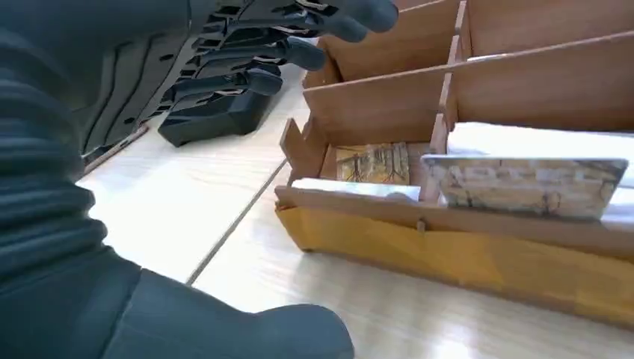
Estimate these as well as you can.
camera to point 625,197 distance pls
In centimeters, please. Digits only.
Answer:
13.1
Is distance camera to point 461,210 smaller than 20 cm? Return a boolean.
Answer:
True
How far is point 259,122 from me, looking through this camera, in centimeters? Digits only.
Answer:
44.4
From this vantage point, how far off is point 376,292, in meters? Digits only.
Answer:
0.200
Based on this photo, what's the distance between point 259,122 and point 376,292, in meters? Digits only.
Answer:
0.309
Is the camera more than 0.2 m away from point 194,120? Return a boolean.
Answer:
True
